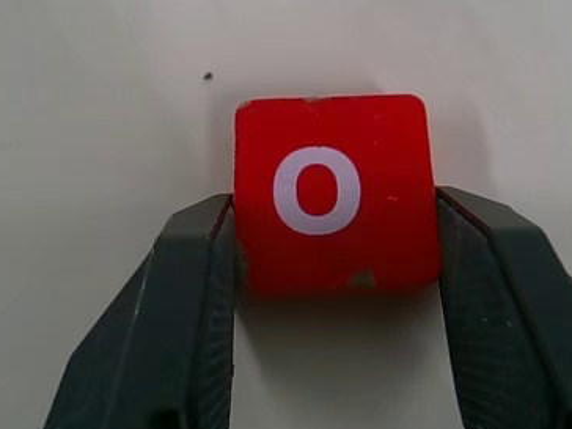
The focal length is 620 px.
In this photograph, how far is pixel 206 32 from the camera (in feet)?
0.376

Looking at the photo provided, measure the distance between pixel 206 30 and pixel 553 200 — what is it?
7.0 cm

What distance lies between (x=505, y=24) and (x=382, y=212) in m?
0.049

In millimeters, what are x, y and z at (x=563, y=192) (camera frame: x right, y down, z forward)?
(49, -4, 107)

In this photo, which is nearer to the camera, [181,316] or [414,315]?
[181,316]

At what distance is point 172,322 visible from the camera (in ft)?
0.218

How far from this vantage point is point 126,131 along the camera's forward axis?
11.0 centimetres

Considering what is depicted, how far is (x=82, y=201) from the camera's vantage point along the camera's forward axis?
107mm

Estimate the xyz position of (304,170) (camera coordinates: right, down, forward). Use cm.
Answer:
(0.3, -0.7, 9.6)

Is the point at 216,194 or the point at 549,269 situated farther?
the point at 216,194

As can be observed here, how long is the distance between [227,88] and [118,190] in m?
0.027

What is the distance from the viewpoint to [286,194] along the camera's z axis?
0.313 ft

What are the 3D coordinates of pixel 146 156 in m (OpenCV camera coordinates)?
(-0.024, -0.010, 0.110)

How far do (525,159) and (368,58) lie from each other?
0.034 metres

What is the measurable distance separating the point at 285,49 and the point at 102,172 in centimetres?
4.0

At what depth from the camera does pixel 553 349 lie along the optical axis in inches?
2.43

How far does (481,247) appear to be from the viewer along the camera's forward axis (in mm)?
76

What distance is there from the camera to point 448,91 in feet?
0.367

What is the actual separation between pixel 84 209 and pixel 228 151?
0.087 ft

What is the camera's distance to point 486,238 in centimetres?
7.6

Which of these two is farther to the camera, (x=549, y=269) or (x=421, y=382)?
(x=421, y=382)
